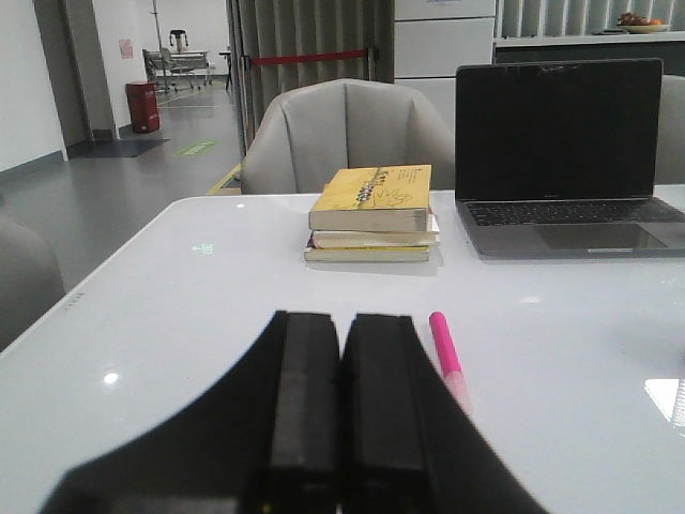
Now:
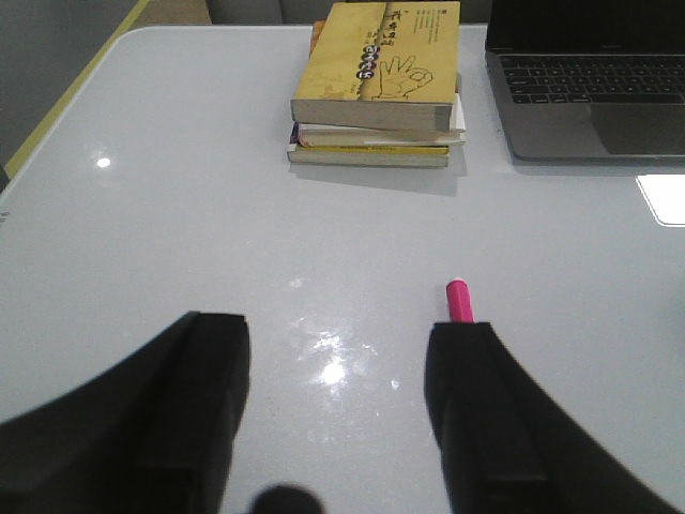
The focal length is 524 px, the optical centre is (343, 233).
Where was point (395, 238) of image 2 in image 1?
[389, 299]
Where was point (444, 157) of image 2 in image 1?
[425, 253]
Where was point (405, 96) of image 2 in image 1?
[392, 206]
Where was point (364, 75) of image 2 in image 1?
[362, 199]
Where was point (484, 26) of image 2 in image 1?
[452, 190]
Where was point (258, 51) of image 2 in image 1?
[281, 207]
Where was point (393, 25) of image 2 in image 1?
[383, 177]
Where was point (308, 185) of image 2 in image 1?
[320, 274]
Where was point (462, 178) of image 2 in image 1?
[441, 267]
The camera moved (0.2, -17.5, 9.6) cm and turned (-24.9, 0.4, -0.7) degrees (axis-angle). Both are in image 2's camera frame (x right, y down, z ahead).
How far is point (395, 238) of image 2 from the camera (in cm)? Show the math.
In image 1: (389, 299)
Lens distortion: small
Corrected for the turn = (389, 299) rotated by (24.9, -0.4, 0.7) degrees = (388, 66)
Disparity in y = 66 − 238 = -172 px
Pixels from centre = 66 − 233 = -167 px
Depth = (focal length × move down − pixels from centre × move ahead) ÷ disparity = (524 × (-17.5) − (-167) × 9.6) ÷ (-172) = (-9170 − (-1603.2)) ÷ (-172) = -7566.8 ÷ (-172) = 44.0 cm
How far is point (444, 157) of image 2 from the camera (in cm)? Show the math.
In image 1: (425, 253)
Lens distortion: small
Corrected for the turn = (425, 253) rotated by (24.9, -0.4, 0.7) degrees = (429, 15)
Disparity in y = 15 − 157 = -142 px
Pixels from centre = 15 − 233 = -218 px
Depth = (focal length × move down − pixels from centre × move ahead) ÷ disparity = (524 × (-17.5) − (-218) × 9.6) ÷ (-142) = (-9170 − (-2092.8)) ÷ (-142) = -7077.2 ÷ (-142) = 49.8 cm
